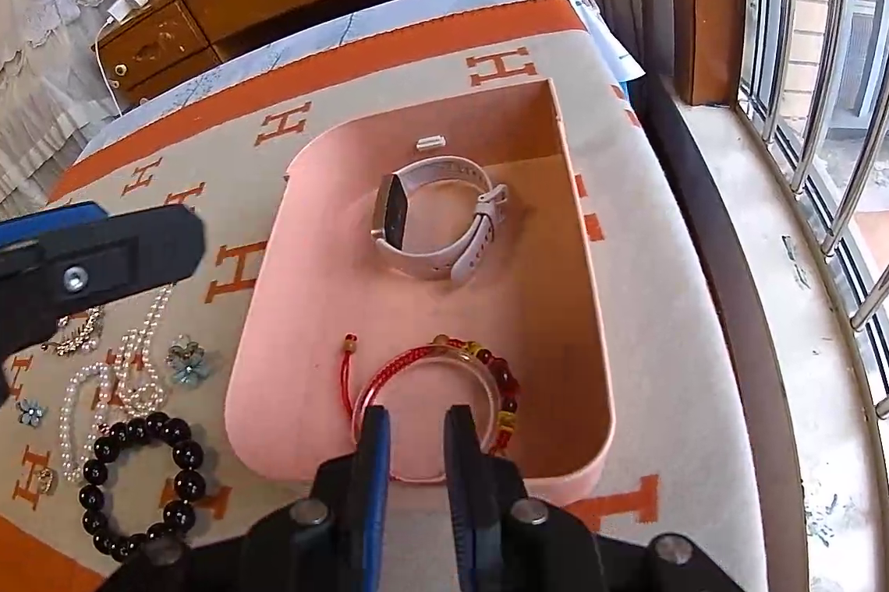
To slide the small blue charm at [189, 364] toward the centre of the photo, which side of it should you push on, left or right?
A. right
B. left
B
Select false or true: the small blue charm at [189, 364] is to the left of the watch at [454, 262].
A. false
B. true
B
